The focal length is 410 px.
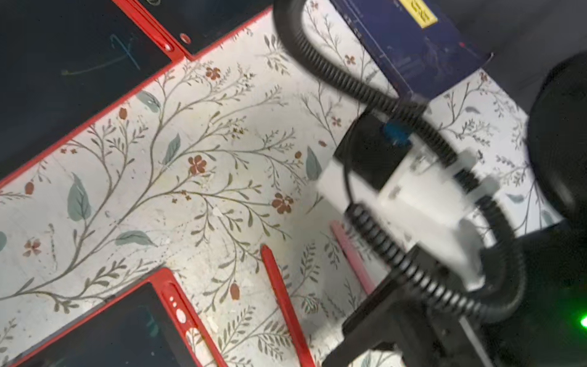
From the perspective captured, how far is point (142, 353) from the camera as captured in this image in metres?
0.247

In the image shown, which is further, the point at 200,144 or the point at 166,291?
the point at 200,144

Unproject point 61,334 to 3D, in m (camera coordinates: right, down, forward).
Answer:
(-0.134, 0.080, 0.230)

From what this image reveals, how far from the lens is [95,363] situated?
0.765 ft

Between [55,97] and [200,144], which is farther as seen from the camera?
[200,144]

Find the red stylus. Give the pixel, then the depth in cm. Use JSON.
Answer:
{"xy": [295, 333], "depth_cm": 29.9}

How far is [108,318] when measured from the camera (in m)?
0.244

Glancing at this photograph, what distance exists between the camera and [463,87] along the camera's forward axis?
0.525m

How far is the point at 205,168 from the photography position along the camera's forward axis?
317 millimetres

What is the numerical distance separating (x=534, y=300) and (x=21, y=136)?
296 mm

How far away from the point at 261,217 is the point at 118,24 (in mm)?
191

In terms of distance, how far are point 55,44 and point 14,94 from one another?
0.052 m

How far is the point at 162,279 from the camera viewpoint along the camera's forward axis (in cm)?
26.9

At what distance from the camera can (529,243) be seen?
7.92 inches

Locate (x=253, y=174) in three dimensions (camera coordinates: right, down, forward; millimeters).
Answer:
(-34, -8, 336)

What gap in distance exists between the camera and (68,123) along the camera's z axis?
0.273 metres

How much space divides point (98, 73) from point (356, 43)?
0.286 metres

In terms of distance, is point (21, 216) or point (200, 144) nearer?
point (21, 216)
